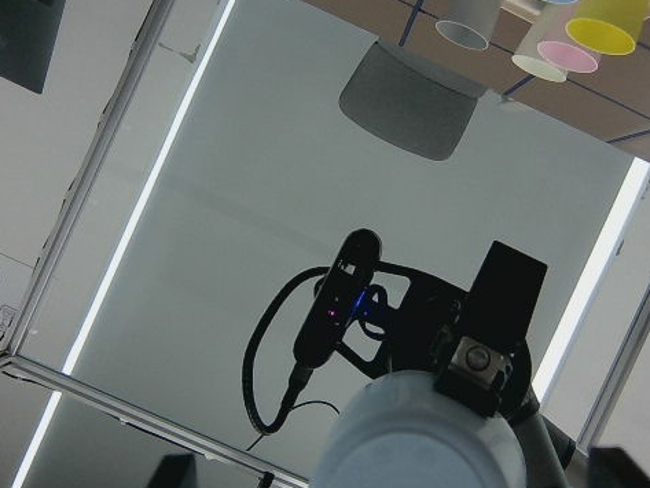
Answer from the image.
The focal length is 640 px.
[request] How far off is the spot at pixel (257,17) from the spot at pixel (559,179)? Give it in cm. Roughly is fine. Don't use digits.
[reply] One hundred twenty-eight centimetres
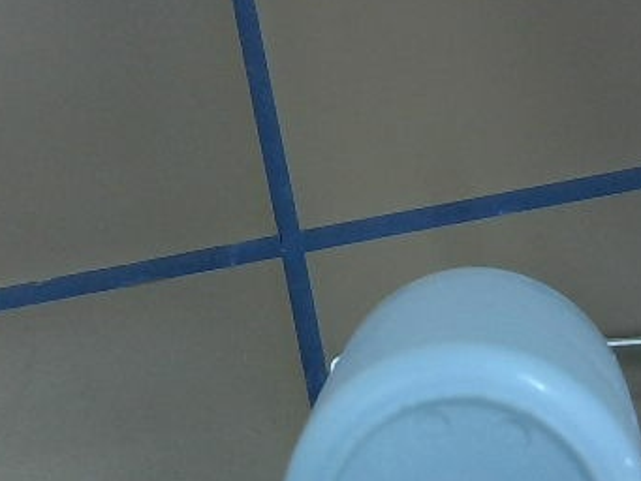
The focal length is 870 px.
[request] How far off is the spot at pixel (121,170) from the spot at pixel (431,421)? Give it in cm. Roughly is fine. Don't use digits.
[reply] Twenty-nine centimetres
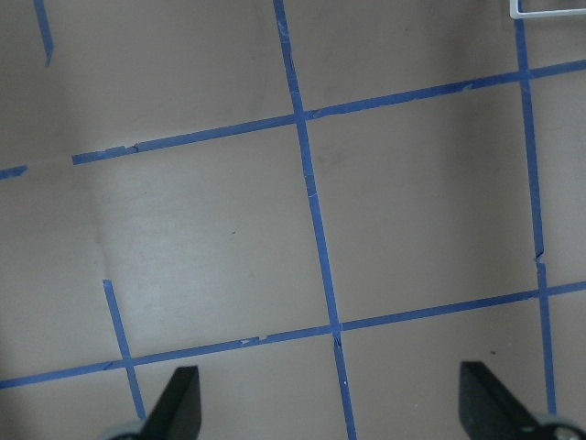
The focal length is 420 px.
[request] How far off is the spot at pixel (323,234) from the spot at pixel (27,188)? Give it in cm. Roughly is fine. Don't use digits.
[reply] Thirty-three centimetres
